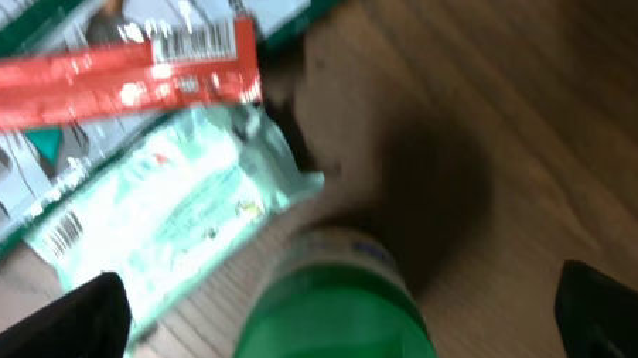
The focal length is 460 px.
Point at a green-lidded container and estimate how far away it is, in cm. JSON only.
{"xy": [334, 340], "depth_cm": 13.4}
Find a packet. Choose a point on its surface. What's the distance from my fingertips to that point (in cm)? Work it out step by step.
Where the fingertips would meet: at (331, 308), depth ≈ 9.5 cm
Packet: at (161, 217), depth ≈ 19.3 cm
Ahead = object depth - fingertip depth = 19.3 - 9.5 = 9.8 cm
Right of the fingertips ≈ -7.2 cm
Down from the fingertips ≈ -0.2 cm
Straight-line distance = √(ahead² + right² + down²) = √(9.8² + (-7.2)² + (-0.2)²) = 12.2 cm
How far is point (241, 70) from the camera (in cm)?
18.2
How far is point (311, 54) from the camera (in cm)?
21.6
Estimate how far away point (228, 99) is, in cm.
18.5
